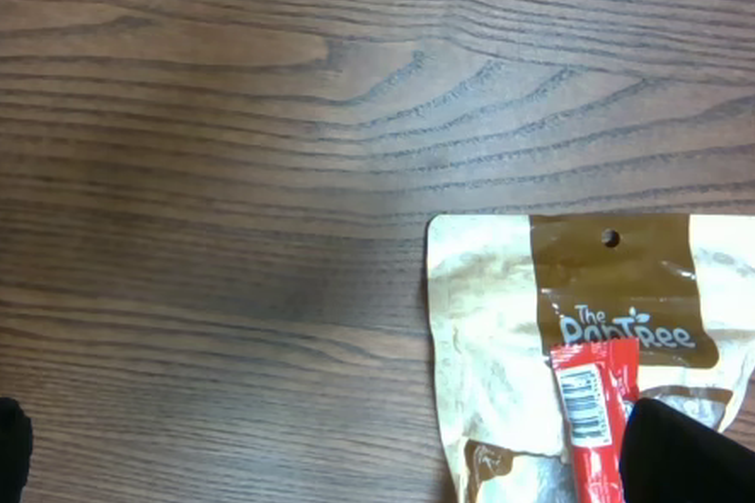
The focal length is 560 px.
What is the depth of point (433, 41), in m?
0.228
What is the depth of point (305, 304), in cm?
24.9
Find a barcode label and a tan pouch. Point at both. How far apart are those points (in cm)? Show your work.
Barcode label: pixel (578, 379), depth ≈ 22.1 cm
Tan pouch: pixel (674, 282), depth ≈ 23.7 cm
Offset across the image ≈ 6.2 cm
Depth offset = 23.7 - 22.1 = 1.6 cm
Total distance = √(offset across the image² + depth offset²) = √(6.2² + 1.6²) = 6.4 cm
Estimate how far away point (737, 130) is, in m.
0.233
